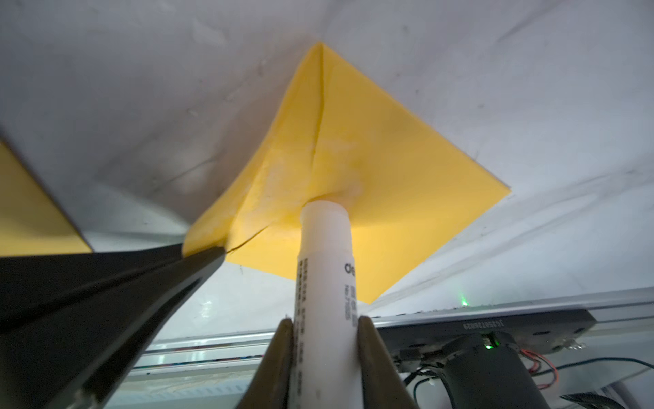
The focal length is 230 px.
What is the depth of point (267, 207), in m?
0.110
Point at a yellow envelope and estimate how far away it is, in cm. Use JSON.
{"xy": [346, 149], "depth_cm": 9.5}
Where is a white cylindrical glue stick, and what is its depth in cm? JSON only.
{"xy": [325, 371], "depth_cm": 6.9}
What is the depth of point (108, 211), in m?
0.106
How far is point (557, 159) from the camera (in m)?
0.104
